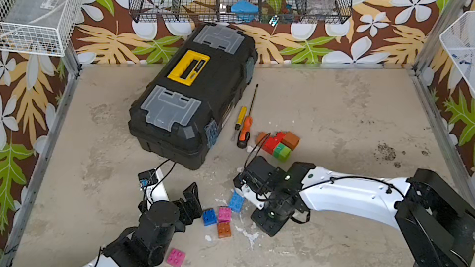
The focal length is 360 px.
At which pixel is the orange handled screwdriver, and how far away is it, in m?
(246, 127), 1.060 m
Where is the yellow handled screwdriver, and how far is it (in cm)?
(242, 113), 109.2 cm
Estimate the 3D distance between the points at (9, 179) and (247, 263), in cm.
62.3
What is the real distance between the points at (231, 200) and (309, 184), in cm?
35.1
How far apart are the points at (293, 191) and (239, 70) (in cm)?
47.0
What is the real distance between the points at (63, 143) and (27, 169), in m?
0.11
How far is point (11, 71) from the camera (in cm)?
92.0
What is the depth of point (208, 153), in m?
1.01
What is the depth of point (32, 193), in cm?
99.5
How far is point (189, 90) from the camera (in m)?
0.93
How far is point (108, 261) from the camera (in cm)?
61.3
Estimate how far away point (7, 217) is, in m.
0.90
